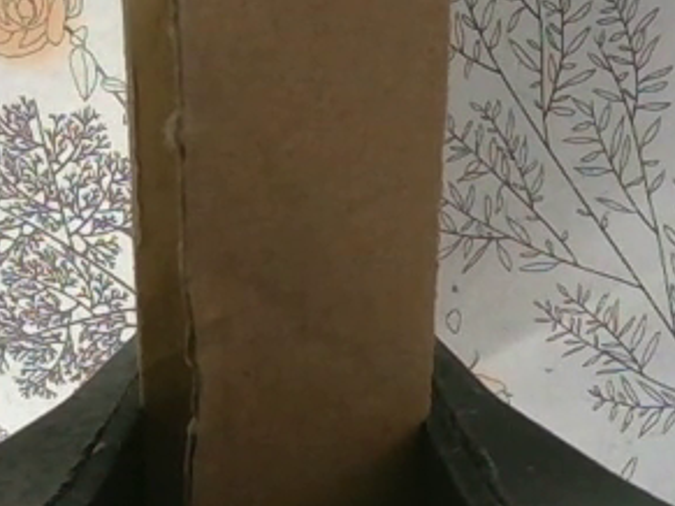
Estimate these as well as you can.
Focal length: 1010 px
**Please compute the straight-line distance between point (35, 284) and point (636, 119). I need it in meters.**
0.147 m

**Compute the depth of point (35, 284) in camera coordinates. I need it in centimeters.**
24.5 cm

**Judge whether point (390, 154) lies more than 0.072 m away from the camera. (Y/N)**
Y

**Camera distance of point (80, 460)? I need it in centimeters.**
8.9 cm

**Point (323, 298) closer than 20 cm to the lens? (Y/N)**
Y

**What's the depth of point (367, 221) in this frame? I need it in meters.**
0.092 m

